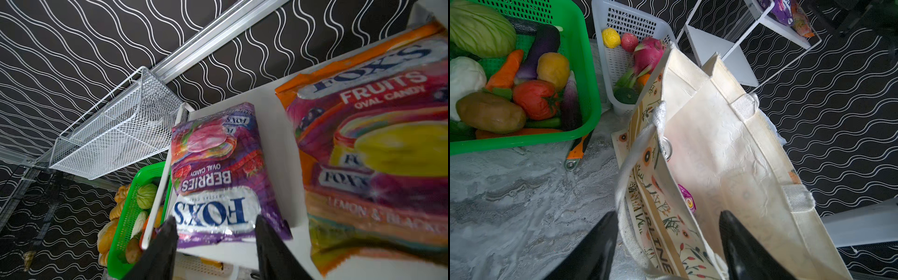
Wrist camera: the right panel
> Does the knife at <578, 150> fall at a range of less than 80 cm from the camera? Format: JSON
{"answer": true}
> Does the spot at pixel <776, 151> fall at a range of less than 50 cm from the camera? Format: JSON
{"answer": true}
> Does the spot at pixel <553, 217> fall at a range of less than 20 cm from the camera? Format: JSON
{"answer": false}
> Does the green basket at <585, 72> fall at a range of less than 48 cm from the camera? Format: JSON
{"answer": true}
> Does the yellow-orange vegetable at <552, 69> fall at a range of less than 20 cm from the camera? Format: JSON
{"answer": false}
